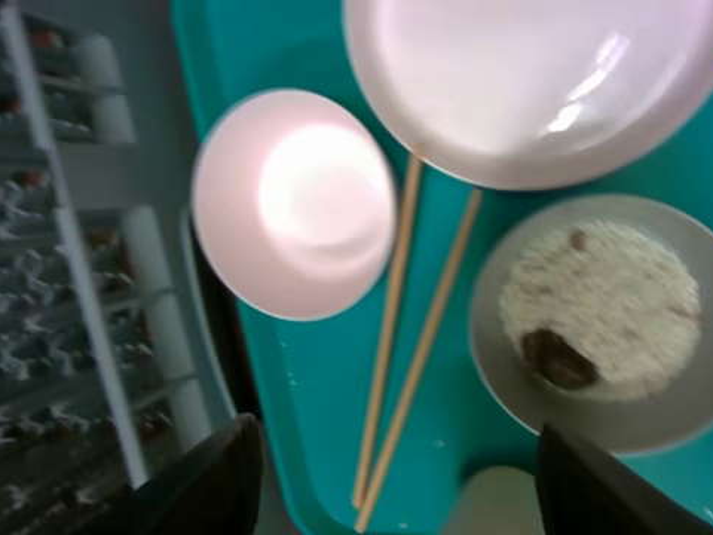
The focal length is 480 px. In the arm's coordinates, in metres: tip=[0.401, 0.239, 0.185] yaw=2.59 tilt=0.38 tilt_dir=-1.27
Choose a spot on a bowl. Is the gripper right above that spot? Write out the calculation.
Bowl: at (643, 425)
Going straight down, the gripper lands at: (488, 278)
Gap right in the image ≈ 0.077 m
Gap up in the image ≈ -0.066 m
Image right, in the arm's axes = (cos(yaw), sin(yaw)) = (cos(2.59), sin(2.59)) = (-0.852, 0.524)
Image up, in the arm's axes = (-sin(yaw), cos(yaw)) = (-0.524, -0.852)
Move = gap right × image right + gap up × image up = 0.077 × (-0.852, 0.524) + (-0.066) × (-0.524, -0.852) = (-0.031, 0.097) m
Goal = tip + move = (0.401, 0.239) + (-0.031, 0.097) = (0.370, 0.336) m
Distance to move = √((-0.031)² + 0.097²) = 0.102 m
Lined up (within 0.02 m)? 0.102 ≥ 0.02, so no
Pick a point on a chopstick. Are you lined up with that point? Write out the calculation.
Chopstick: at (435, 314)
Going straight down, the gripper lands at: (488, 278)
Gap right in the image ≈ -0.032 m
Gap up in the image ≈ -0.028 m
Image right, in the arm's axes = (cos(yaw), sin(yaw)) = (cos(2.59), sin(2.59)) = (-0.852, 0.524)
Image up, in the arm's axes = (-sin(yaw), cos(yaw)) = (-0.524, -0.852)
Move = gap right × image right + gap up × image up = -0.032 × (-0.852, 0.524) + (-0.028) × (-0.524, -0.852) = (0.042, 0.007) m
Goal = tip + move = (0.401, 0.239) + (0.042, 0.007) = (0.443, 0.246) m
Distance to move = √(0.042² + 0.007²) = 0.043 m
Lined up (within 0.02 m)? 0.043 ≥ 0.02, so no
